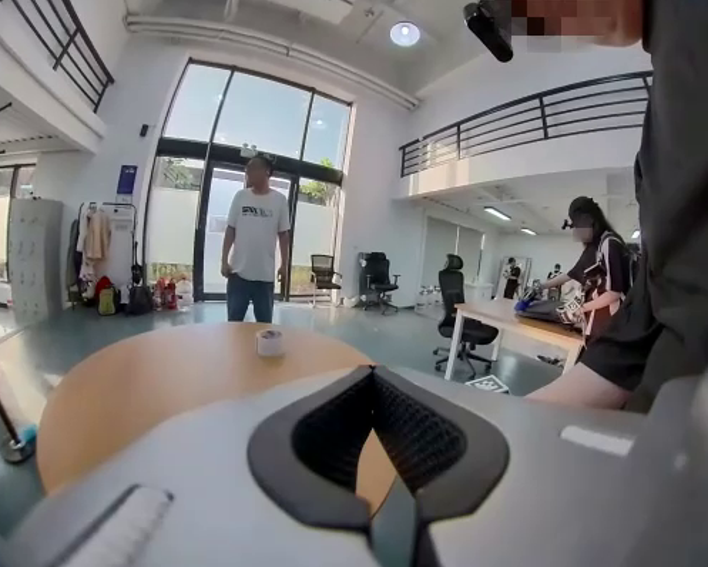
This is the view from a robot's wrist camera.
Give me the depth of the small white roll at [271, 342]. Use metres. Just the number. -> 0.76
What's the spatial distance between the spot at [271, 93] and the person at [255, 254]? Use metres. Just the number. -> 4.04
I'm trying to tell which is farther from the camera, the person at [255, 254] or the spot at [514, 133]. -> spot at [514, 133]
From the camera's point of view, which is nearer: the spot at [408, 302] or the spot at [359, 231]? -> spot at [359, 231]
Camera-to-spot at [539, 267] range? Use metres. Just the number. -> 4.93
Between the spot at [439, 84] and the spot at [479, 326], which is further from where the shot was taken? -> spot at [439, 84]
